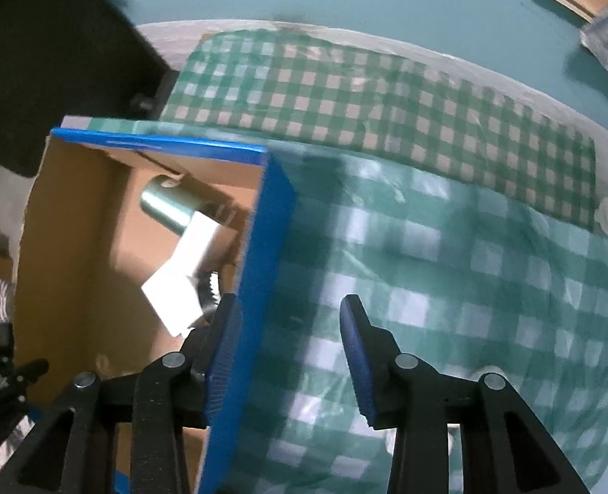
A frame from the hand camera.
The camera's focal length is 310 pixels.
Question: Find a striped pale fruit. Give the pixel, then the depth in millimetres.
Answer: can't see any striped pale fruit

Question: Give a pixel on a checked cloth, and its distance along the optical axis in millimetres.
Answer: x=476, y=278, 247 millimetres

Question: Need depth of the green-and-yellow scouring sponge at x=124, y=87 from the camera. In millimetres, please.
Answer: green-and-yellow scouring sponge not visible

